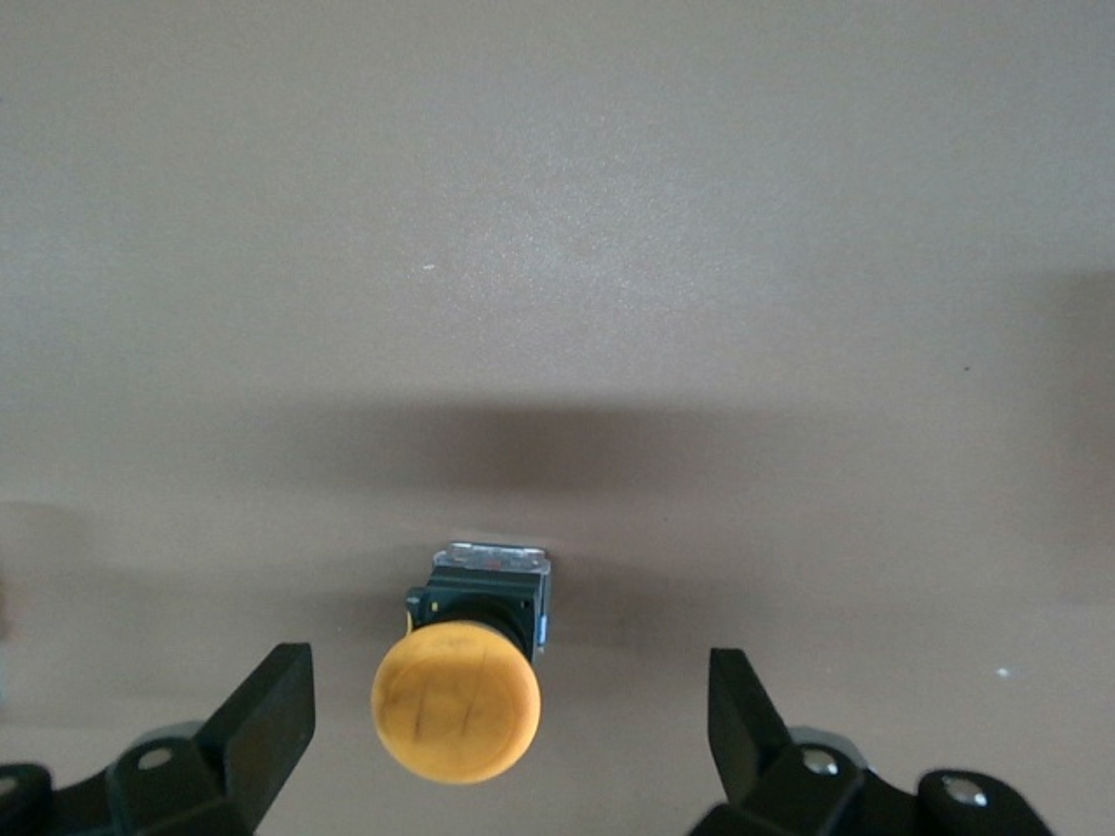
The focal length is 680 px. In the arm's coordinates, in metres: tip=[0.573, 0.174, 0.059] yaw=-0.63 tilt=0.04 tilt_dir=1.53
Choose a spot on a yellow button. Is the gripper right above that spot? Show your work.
Yellow button: at (455, 688)
Spot straight below the gripper: (517, 666)
Offset right in the image ≈ -0.013 m
Offset up in the image ≈ 0.002 m
Image right, in the arm's axes = (cos(yaw), sin(yaw)) = (cos(-0.63), sin(-0.63)) = (0.808, -0.589)
Image up, in the arm's axes = (-sin(yaw), cos(yaw)) = (0.589, 0.808)
Move = offset right × image right + offset up × image up = -0.013 × (0.808, -0.589) + 0.002 × (0.589, 0.808) = (-0.009, 0.009) m
Goal = tip + move = (0.573, 0.174) + (-0.009, 0.009) = (0.564, 0.183) m
Distance to move = √((-0.009)² + 0.009²) = 0.013 m
Lined up (within 0.02 m)? 0.013 < 0.02, so yes
